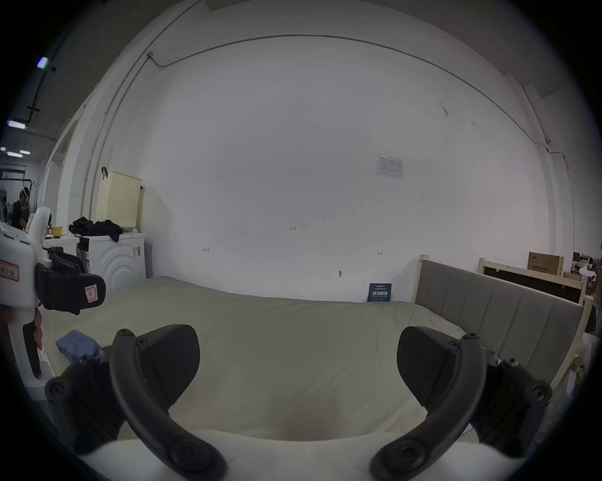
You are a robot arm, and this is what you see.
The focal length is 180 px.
Range to the point at 171,221 (millimetres)? Roughly is fine. Write numbers in words.
one thousand two hundred fourteen millimetres
Range to the point at 153,319 (millimetres)? Roughly is fine. Write numbers in words.
five hundred seventy-five millimetres
Range to the point at 308,390 (millimetres)? Roughly is fine. Write numbers in words.
three hundred eighty-six millimetres
Range to the point at 329,240 (millimetres)? Roughly is fine. Write numbers in words.
one thousand one hundred seventy-three millimetres
Range to the point at 399,327 (millimetres)? Roughly is fine. Write numbers in words.
seven hundred thirty-one millimetres
Range to the point at 147,222 (millimetres)? Roughly is fine. Write numbers in words.
one thousand two hundred twenty-six millimetres
what depth is the point at 203,299 at
(Unit: millimetres) Roughly is fine. Write numbers in words.
nine hundred twenty-nine millimetres
